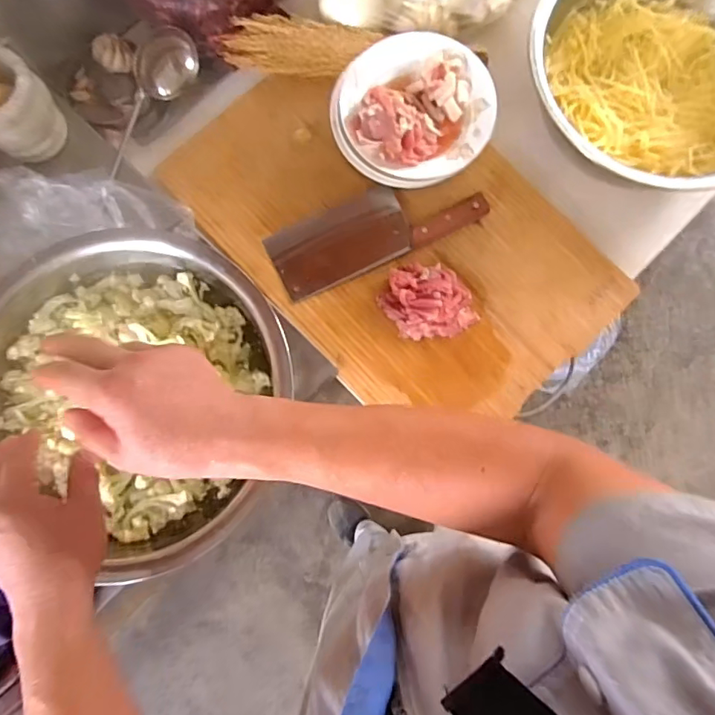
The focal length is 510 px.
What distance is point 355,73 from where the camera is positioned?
683 millimetres

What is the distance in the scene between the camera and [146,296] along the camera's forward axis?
1.942 feet

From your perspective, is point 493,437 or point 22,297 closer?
point 493,437

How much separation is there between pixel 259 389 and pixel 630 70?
0.685 meters

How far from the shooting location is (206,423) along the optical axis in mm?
346

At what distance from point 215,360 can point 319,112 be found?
39.9cm

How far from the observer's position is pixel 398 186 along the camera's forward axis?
703 millimetres

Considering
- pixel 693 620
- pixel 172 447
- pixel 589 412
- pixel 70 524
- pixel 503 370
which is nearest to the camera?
pixel 693 620

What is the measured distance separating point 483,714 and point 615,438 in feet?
4.703

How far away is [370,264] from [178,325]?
0.867 ft

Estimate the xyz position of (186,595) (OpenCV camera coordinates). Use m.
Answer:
(-0.452, 0.629, 1.358)

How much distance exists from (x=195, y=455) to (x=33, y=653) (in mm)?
187

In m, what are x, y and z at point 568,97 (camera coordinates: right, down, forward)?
(0.296, -0.364, 0.721)

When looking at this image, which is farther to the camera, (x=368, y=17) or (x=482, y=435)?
(x=368, y=17)

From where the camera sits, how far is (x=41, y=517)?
393 mm

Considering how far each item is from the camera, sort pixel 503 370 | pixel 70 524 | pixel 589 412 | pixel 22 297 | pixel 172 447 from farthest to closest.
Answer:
1. pixel 589 412
2. pixel 503 370
3. pixel 22 297
4. pixel 70 524
5. pixel 172 447

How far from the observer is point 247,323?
0.593 m

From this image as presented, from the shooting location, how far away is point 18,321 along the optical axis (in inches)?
22.61

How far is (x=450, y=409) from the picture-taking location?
0.680 metres

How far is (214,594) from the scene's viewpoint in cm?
137.2

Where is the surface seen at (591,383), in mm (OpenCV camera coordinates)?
(685, 77, 1503)

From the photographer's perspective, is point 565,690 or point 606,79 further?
point 606,79

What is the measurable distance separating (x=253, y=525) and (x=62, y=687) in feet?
3.492
